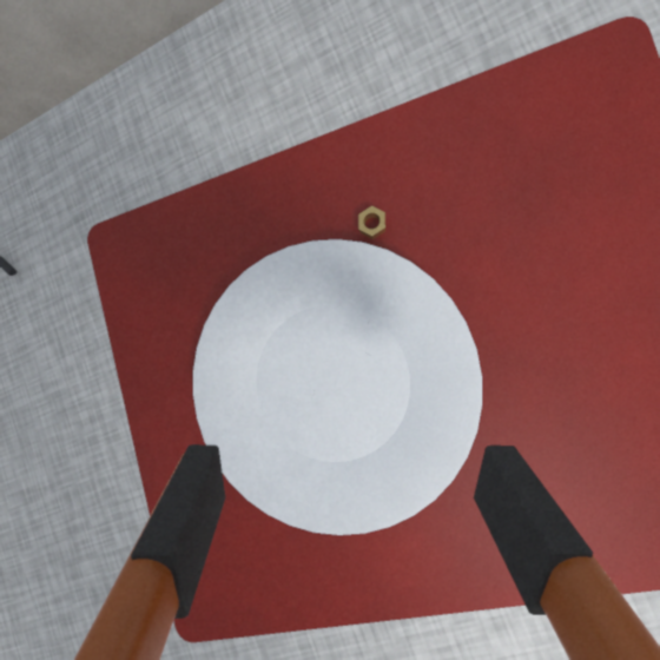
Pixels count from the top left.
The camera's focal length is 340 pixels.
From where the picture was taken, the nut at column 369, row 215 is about 0.214 meters away.
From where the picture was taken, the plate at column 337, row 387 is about 0.219 meters away.
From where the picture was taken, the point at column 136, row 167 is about 0.254 meters away.
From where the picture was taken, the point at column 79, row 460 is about 0.261 meters away.
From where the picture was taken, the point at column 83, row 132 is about 0.263 meters away.
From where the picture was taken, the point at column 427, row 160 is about 0.213 meters away.
